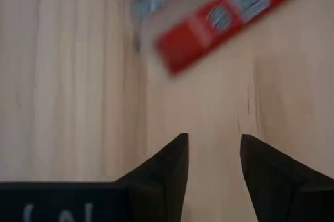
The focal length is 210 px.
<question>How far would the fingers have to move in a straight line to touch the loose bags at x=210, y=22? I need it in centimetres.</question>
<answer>About 14.5 cm.</answer>
